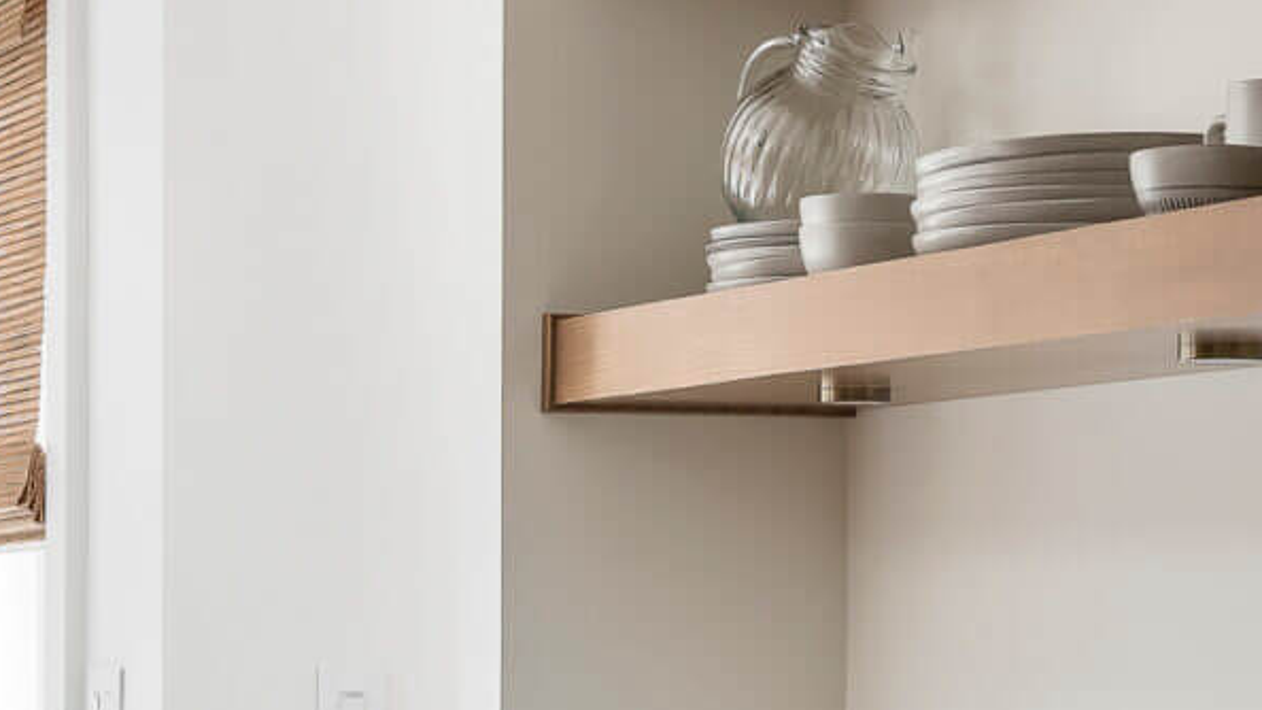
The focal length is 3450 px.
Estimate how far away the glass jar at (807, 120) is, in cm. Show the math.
Edges: (793, 31), (793, 215)
Real size: about 16.8 cm
Apparent size = 215 - 31 = 184 px
Depth = focal length * real size / apparent size = 3450 * 16.8 / 184 = 315.0 cm
